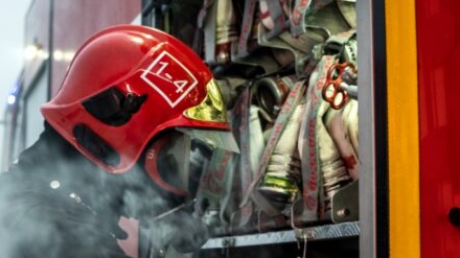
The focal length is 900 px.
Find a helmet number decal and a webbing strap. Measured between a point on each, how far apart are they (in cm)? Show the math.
Helmet number decal: pixel (169, 78), depth ≈ 152.6 cm
Webbing strap: pixel (312, 148), depth ≈ 159.6 cm
Offset in the image plane ≈ 27.5 cm
Depth offset = 159.6 − 152.6 = 7.0 cm
Distance = √(offset in the image plane² + depth offset²) = √(27.5² + 7.0²) = 28.4 cm
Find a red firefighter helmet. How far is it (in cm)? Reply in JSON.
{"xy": [135, 96], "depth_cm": 149.9}
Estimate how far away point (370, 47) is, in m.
1.164
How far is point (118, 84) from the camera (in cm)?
150.0
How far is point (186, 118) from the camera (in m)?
1.525
